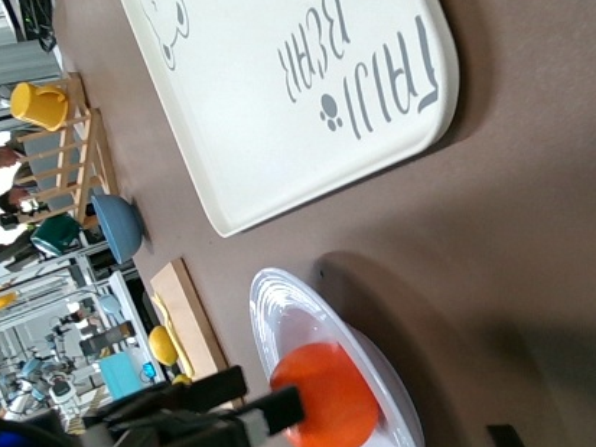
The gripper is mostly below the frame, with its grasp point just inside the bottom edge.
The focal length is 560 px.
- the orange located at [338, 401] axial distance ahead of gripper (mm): 166
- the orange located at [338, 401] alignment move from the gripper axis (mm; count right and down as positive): (-1, 62)
